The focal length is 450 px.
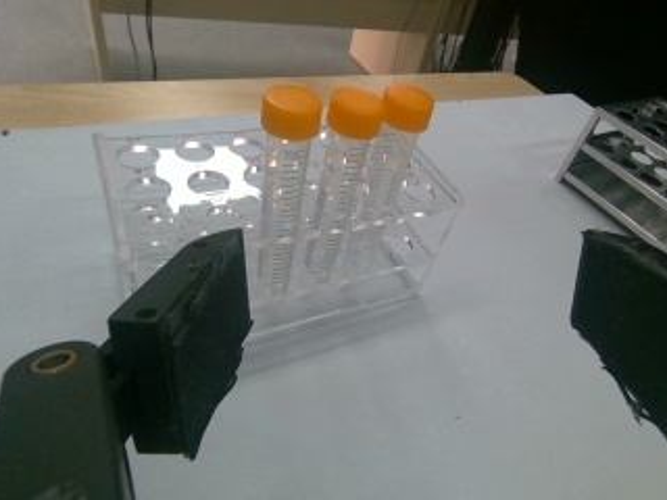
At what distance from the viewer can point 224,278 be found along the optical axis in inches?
3.31

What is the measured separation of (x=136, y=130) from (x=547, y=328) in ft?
1.019

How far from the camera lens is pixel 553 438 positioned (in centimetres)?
21.5

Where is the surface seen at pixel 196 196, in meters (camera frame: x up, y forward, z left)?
(0.022, 0.189, 0.056)

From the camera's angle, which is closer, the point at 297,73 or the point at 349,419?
the point at 349,419

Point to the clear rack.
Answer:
(278,240)

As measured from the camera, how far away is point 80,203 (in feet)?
0.891

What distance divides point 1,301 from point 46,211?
2.52 inches

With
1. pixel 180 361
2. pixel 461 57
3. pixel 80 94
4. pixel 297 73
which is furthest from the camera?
pixel 297 73

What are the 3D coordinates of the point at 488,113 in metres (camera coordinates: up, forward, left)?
(0.146, 0.471, -0.166)

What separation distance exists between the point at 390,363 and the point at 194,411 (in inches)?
6.65

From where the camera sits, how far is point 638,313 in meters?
0.077

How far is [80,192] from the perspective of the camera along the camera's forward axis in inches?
10.95

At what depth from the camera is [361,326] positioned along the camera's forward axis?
24.4cm

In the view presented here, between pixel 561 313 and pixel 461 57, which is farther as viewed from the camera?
pixel 461 57

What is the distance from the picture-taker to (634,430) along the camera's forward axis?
0.226 m

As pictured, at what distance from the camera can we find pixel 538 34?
130.8 cm

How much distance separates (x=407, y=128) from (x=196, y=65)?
76.49 inches
